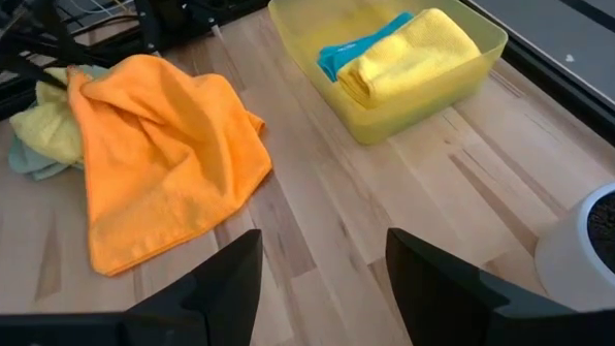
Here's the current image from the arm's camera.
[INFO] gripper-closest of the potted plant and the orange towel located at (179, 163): the potted plant
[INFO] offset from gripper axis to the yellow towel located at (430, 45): 5.6 inches right; 2.8 inches up
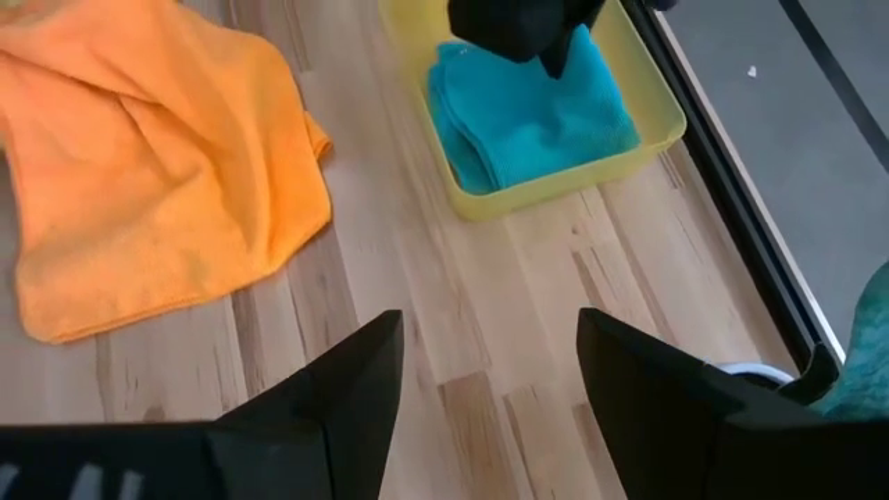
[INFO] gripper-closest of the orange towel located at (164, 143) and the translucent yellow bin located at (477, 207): the translucent yellow bin
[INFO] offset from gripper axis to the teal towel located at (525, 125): 2.0 inches right; 0.8 inches up
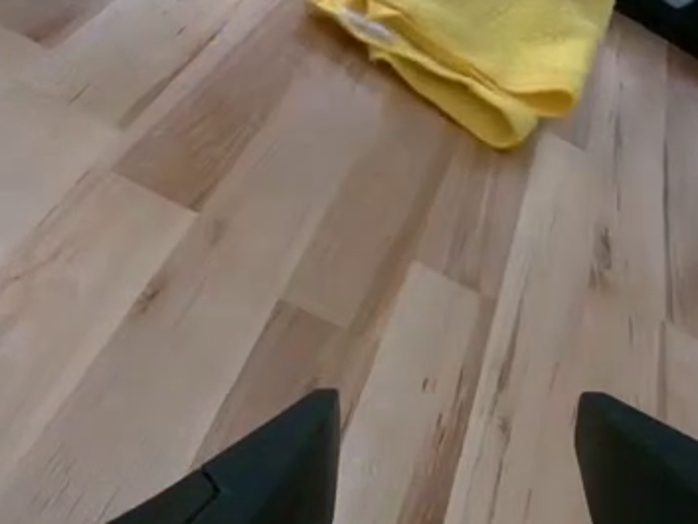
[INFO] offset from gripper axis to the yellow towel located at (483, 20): 1.2 inches right; 3.5 inches up
